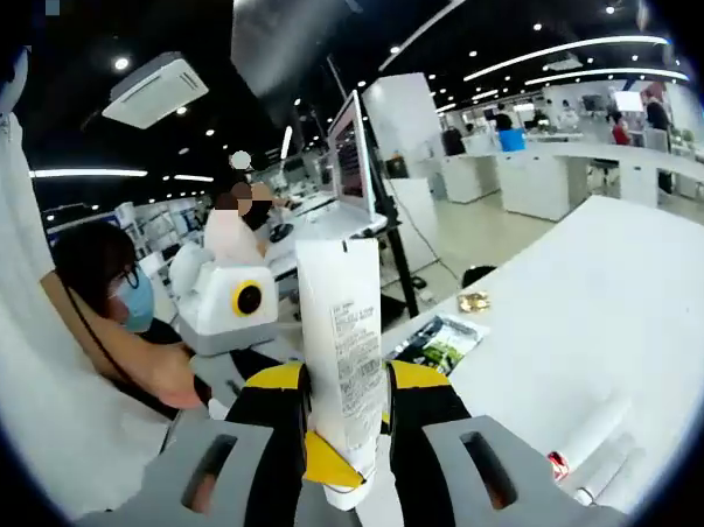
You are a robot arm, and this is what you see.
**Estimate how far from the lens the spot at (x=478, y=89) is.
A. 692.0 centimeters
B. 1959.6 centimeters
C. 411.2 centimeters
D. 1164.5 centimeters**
C

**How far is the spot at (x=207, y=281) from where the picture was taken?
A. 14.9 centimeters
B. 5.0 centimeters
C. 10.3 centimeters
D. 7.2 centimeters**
A

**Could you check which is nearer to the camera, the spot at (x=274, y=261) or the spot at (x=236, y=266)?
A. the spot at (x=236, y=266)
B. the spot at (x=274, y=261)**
A

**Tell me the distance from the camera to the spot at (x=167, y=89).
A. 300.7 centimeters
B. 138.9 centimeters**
B

